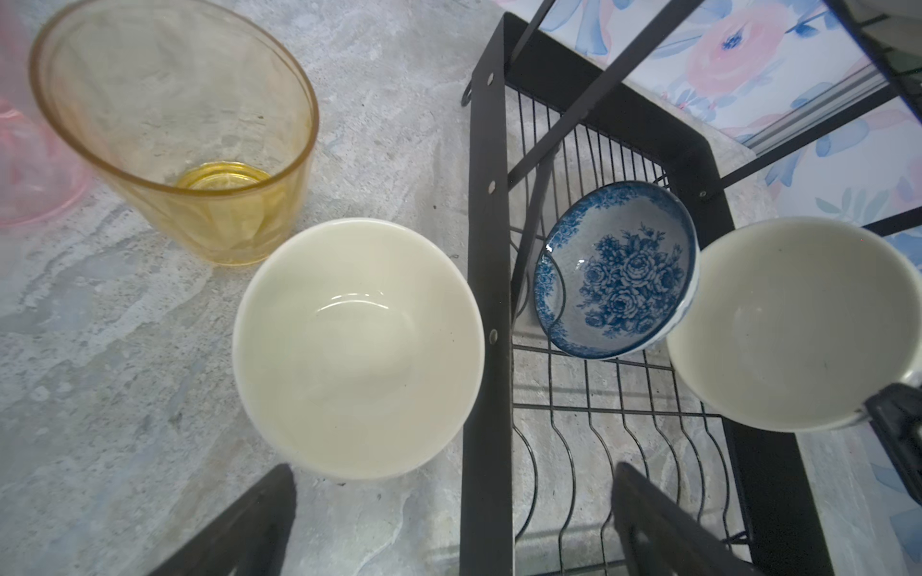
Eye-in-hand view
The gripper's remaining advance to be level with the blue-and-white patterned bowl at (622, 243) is 7.1 inches.
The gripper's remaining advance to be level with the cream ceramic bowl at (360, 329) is 4.6 inches.
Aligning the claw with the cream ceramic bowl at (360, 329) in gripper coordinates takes 2.3 inches to the left and 0.9 inches down.
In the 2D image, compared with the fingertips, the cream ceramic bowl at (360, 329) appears higher.
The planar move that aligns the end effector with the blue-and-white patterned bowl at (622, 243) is 5.3 inches to the right and 0.4 inches up.
